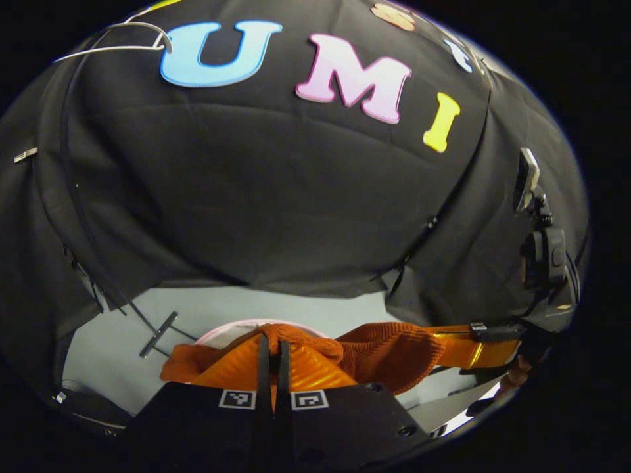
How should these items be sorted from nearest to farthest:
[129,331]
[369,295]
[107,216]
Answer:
[107,216]
[129,331]
[369,295]

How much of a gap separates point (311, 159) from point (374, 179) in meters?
0.240

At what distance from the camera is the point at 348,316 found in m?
1.063

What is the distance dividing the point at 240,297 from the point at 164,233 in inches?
21.24

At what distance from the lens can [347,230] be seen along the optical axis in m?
0.834

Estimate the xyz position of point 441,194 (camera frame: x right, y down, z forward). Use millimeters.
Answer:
(591, -214, 829)

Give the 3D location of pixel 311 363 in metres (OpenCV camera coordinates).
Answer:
(0.001, 0.075, 0.091)

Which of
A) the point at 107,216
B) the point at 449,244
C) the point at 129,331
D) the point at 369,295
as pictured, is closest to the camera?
the point at 107,216

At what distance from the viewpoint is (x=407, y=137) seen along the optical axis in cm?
59.2

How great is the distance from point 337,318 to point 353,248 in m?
0.444

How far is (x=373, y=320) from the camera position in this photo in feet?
3.565

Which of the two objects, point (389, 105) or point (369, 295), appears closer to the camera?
point (389, 105)

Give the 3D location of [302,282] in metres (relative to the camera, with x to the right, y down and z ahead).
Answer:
(-0.060, 0.266, 1.038)

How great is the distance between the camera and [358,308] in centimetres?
112.5

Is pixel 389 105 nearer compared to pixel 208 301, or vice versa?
pixel 389 105

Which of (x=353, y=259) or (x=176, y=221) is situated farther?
(x=353, y=259)

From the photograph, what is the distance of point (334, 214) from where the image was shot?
2.479 feet

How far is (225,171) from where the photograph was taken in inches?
20.70

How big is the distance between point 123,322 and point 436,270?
168.9 centimetres

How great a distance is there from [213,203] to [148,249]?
0.380 m

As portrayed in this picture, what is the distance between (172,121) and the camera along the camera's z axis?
37.5 cm

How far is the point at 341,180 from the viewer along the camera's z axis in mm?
657

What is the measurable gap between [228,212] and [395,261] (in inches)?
35.76
